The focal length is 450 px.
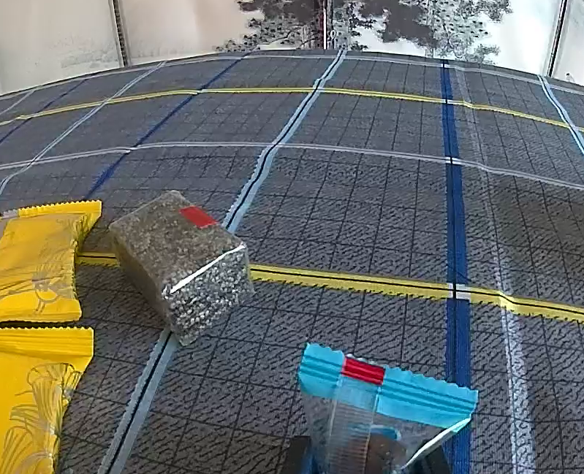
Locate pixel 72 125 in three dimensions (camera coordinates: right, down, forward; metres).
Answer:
(-0.199, -0.109, 0.366)

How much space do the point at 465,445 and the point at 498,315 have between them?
0.190 feet

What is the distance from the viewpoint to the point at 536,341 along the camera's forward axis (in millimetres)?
143

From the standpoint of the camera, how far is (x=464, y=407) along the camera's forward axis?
3.44 inches

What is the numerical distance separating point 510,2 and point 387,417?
948 mm

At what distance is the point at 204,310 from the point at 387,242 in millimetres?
84

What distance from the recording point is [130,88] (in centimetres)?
42.5

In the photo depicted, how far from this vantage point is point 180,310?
15.1 centimetres

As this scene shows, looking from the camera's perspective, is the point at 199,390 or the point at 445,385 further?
the point at 199,390

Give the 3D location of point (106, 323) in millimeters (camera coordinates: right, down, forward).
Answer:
(-77, 31, 170)

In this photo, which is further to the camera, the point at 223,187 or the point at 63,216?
the point at 223,187

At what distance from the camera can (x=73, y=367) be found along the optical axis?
146 mm

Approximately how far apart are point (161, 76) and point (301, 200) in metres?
0.304

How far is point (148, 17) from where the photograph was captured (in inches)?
36.21

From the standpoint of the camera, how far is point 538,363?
0.135 metres

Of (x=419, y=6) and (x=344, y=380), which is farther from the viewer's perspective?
(x=419, y=6)

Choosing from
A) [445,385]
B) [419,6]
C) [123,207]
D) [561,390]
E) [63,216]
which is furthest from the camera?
[419,6]

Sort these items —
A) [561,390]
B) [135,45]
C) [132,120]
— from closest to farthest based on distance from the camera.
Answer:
1. [561,390]
2. [132,120]
3. [135,45]

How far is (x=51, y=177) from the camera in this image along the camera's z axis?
0.286m

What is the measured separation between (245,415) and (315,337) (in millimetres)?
38

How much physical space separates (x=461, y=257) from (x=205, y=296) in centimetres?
10.6

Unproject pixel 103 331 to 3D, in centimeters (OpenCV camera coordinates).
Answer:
(-7.6, 3.4, 16.6)

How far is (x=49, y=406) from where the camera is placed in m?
0.124
